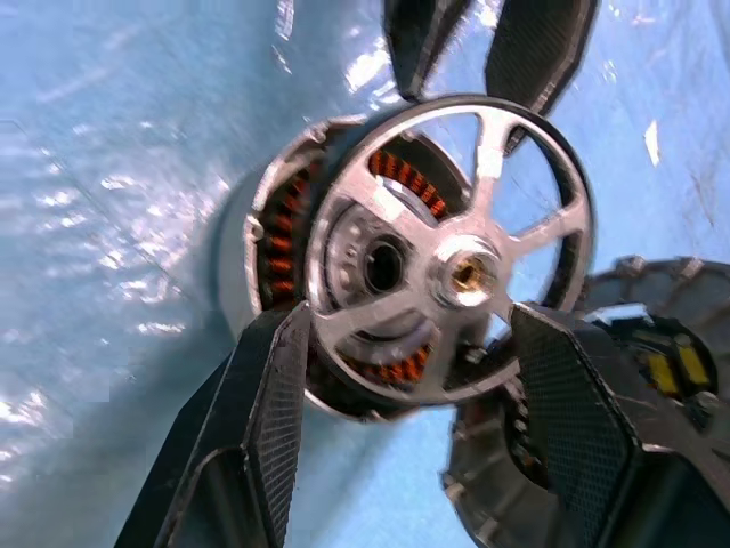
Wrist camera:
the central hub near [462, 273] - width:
16 millimeters
